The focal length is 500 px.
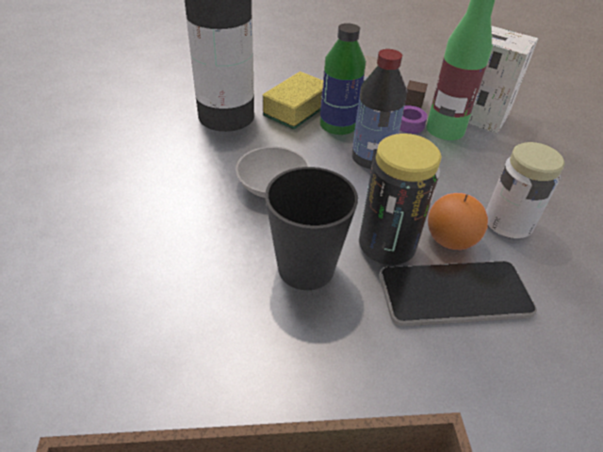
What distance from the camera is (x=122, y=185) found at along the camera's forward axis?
0.65 m

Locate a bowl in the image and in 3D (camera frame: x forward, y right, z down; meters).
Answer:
(266, 167), at (0.680, -0.048, -0.080)

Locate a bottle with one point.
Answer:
(342, 82)

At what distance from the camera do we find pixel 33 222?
596 millimetres

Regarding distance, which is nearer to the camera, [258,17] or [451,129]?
[451,129]

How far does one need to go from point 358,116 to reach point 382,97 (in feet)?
0.17

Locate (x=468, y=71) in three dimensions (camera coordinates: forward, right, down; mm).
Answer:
(680, 227, -211)

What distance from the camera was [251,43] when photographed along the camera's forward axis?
68.7 centimetres

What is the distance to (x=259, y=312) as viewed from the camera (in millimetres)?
519

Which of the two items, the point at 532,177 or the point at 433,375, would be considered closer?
the point at 433,375

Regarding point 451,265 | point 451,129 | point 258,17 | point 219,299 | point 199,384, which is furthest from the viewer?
point 258,17

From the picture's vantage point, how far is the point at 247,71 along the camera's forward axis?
70.2cm

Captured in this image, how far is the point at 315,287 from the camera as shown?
540 mm

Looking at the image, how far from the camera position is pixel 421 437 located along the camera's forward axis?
0.38 metres

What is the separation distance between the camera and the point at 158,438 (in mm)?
349

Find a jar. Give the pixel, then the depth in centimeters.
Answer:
[524,189], 55.7 centimeters

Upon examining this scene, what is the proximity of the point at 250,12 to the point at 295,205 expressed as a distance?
289 mm

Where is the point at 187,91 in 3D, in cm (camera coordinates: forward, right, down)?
(82.6, -18.9, -22.2)

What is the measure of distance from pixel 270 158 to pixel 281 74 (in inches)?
10.45

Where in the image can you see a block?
[415,93]

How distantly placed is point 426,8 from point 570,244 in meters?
0.73
